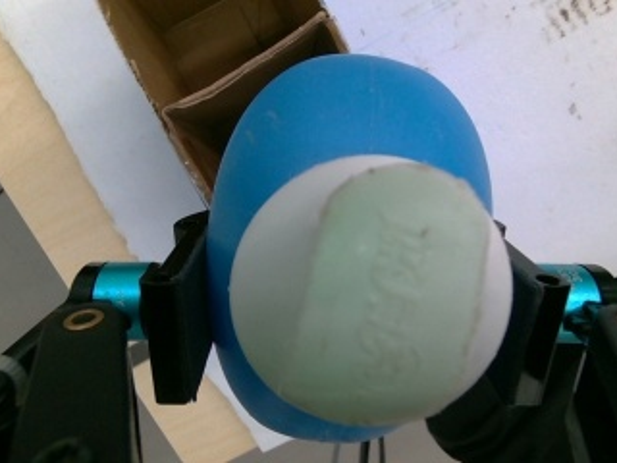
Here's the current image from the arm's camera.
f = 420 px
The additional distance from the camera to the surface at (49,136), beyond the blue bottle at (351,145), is 303 mm.
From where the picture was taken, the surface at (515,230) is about 394 mm away.
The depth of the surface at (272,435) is 417 mm.
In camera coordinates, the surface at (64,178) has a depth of 387 mm.
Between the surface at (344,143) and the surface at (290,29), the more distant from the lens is the surface at (290,29).
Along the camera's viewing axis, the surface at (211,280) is 90 mm out.
